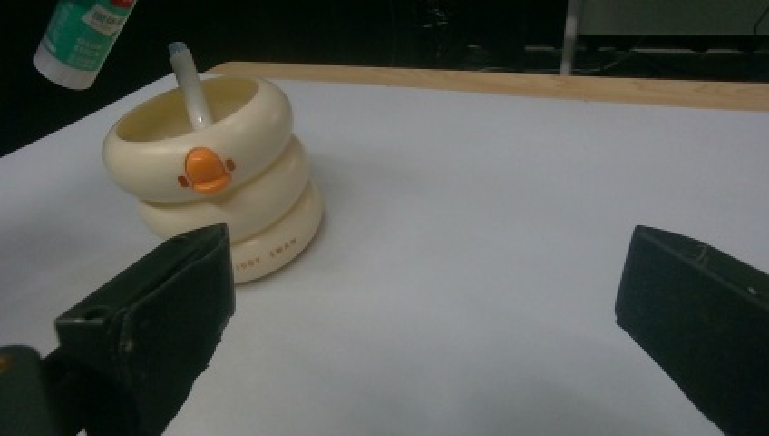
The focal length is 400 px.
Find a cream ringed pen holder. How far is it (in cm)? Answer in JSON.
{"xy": [222, 173], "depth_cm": 18.8}
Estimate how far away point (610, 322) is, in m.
0.18
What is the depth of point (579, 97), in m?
0.39
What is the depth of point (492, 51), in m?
1.84
